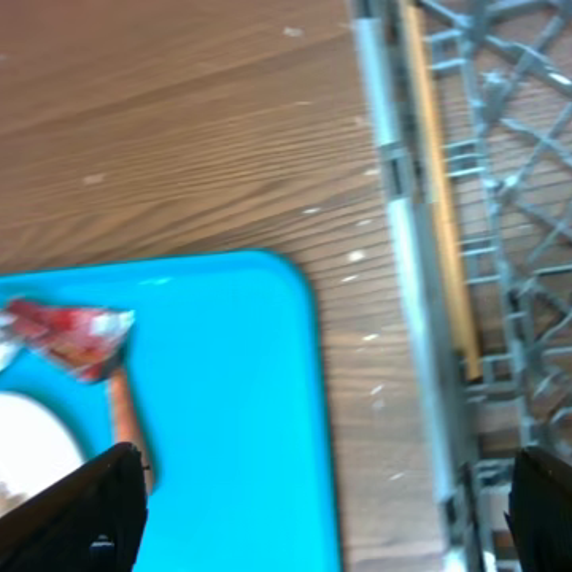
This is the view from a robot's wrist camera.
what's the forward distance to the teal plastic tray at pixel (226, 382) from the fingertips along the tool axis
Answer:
Still 0.277 m.
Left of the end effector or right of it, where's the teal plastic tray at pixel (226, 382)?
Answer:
I'd say left.
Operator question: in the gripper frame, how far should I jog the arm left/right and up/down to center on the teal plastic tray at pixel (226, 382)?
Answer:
Move 0.083 m left and 0.176 m down.
